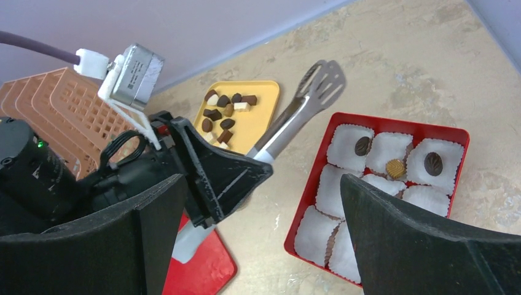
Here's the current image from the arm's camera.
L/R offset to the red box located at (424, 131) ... 24.9 centimetres right
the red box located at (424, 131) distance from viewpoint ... 41.3 centimetres
